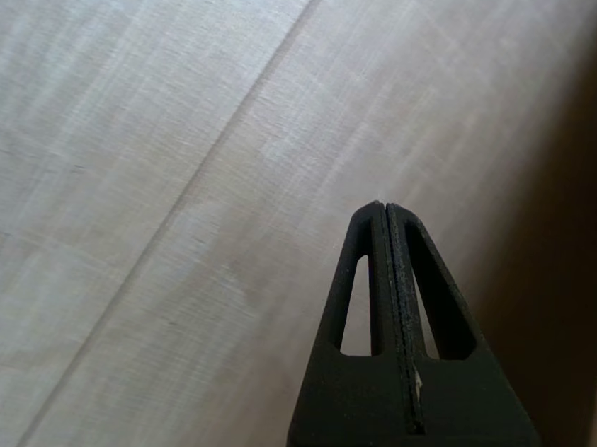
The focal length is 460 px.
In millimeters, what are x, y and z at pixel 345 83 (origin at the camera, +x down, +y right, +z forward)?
(-62, 21, 204)

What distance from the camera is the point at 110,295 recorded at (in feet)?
0.607

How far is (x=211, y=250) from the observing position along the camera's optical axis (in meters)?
0.196

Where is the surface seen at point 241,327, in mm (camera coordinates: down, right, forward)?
(46, -25, 204)

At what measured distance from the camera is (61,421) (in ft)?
0.586

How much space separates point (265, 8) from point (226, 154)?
0.198ft

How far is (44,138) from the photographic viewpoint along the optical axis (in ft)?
0.559

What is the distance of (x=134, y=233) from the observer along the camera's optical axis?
0.185 m

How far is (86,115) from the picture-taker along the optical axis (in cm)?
17.3

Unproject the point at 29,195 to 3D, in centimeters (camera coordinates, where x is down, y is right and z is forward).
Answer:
(-1.0, -9.4, 17.1)

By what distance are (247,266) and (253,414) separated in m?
0.067

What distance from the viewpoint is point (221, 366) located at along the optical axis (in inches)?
7.93

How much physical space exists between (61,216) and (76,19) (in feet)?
0.225

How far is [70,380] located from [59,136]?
0.091 metres

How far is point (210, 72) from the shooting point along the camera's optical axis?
18.5cm

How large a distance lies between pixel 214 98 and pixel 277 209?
5.2 centimetres

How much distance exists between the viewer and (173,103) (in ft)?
0.597

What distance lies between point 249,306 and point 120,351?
54mm
